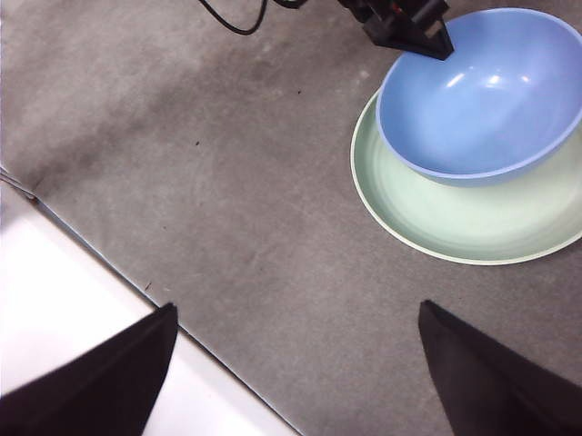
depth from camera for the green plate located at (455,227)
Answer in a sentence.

The distance from the camera to the green plate located at (455,227) comes out to 324 millimetres.

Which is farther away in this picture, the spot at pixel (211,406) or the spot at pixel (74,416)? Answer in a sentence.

When the spot at pixel (211,406) and the spot at pixel (74,416) are compared by camera distance, the farther is the spot at pixel (211,406).

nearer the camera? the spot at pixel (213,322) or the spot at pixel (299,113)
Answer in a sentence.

When the spot at pixel (213,322) and the spot at pixel (299,113) are compared by distance to the camera, the closer is the spot at pixel (213,322).

